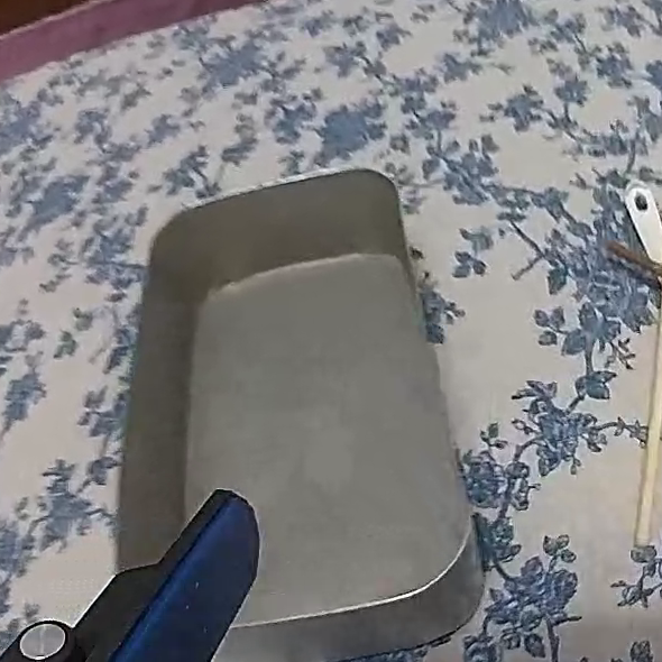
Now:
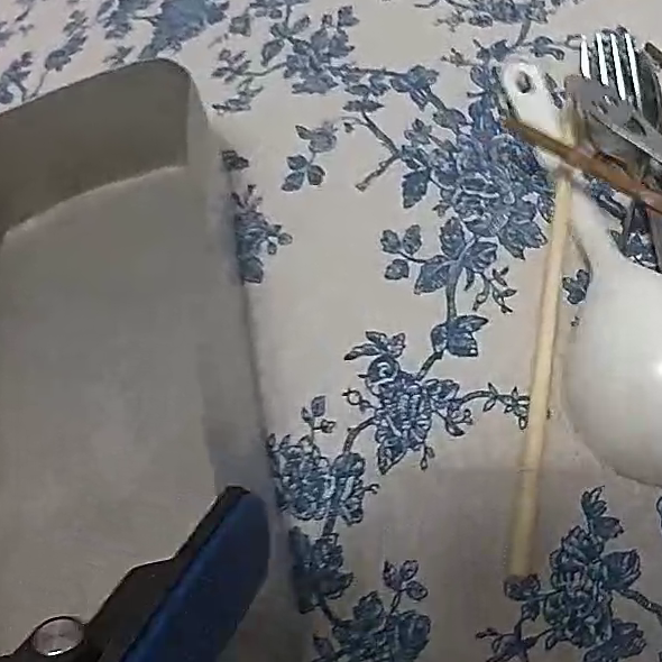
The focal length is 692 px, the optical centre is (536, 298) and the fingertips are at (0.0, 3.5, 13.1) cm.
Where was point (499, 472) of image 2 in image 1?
[627, 476]
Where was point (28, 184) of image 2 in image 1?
[234, 256]
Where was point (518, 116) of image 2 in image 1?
[636, 228]
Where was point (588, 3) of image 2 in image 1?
out of view
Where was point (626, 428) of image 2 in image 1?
out of view
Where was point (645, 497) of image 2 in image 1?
out of view
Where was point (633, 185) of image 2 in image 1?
out of view
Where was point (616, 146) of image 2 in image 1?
out of view
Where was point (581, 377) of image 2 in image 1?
out of view
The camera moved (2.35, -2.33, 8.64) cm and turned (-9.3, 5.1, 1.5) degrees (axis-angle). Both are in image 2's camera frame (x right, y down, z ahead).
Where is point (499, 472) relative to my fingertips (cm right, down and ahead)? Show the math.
In image 1: (627, 476)
Lens distortion: small
Without the rotation = (627, 476) rotated by (9.3, -5.1, -1.5) degrees = (566, 358)
Disparity in y = 358 - 472 = -114 px
Pixels from centre = 358 - 298 = 60 px
Depth = (focal length × move down - pixels from centre × move ahead) / disparity = (692 × (-2.33) - 60 × 8.64) / (-114) = (-1612.36 - 518.4) / (-114) = -2130.76 / (-114) = 18.7 cm
Right of the camera = (x - centre x) × depth / focal length = (499 - 536) × 18.7 / 692 = -1.0 cm
Down from the camera = (y - centre y) × depth / focal length = (472 - 298) × 18.7 / 692 = 4.7 cm
Offset = (right, down, depth) - fingertips = (-1.0, 4.7, 18.7) - (0.0, 3.5, 13.1) = (-1.0, 1.2, 5.6) cm
Between the fingers? no
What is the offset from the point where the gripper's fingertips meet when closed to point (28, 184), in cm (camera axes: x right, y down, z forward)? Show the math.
In image 1: (234, 256)
Lens distortion: too large to triangulate
Depth by eye ≈ 22.4 cm
Right of the camera ≈ -20.8 cm
Down from the camera ≈ -4.7 cm
Offset = (right, down, depth) - fingertips = (-20.8, -4.7, 22.4) - (0.0, 3.5, 13.1) = (-20.8, -8.2, 9.3) cm
Between the fingers? no
